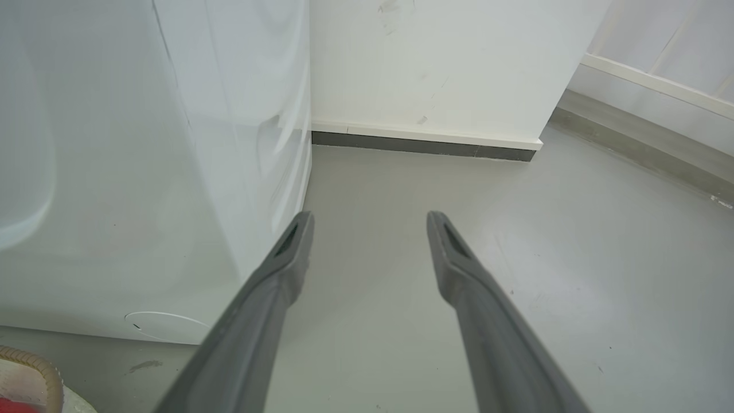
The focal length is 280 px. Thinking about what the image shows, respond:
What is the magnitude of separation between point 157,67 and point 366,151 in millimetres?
723

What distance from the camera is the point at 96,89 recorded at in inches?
5.48

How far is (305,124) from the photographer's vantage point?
624 mm

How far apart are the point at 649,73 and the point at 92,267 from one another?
61.47 inches

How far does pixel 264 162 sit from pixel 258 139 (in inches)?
1.48

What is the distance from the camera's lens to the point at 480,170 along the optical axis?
82.3 cm

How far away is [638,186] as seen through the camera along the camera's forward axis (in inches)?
33.22

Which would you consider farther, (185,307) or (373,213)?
(373,213)

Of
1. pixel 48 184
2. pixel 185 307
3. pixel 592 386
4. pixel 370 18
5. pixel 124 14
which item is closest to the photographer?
pixel 124 14

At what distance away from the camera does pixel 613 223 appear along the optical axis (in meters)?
0.713

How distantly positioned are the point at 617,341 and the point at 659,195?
2.027 feet

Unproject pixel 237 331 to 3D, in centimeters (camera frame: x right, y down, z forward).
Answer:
(-3.0, 3.0, 6.5)

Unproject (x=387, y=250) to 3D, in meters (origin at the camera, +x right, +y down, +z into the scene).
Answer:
(0.047, 0.098, 0.591)

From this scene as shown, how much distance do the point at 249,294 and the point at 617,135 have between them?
132.0cm

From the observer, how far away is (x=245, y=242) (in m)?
0.268

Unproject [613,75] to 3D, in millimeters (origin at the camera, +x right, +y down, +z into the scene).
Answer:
(981, -509, 1072)

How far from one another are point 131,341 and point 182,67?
0.459m

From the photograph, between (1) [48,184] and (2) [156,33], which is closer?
(2) [156,33]

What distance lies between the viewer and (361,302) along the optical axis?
50.3cm

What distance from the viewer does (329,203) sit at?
26.63 inches

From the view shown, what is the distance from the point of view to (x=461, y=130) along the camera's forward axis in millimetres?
807

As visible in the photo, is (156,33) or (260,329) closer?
(260,329)

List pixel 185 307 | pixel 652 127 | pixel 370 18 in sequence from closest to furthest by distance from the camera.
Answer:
1. pixel 185 307
2. pixel 370 18
3. pixel 652 127
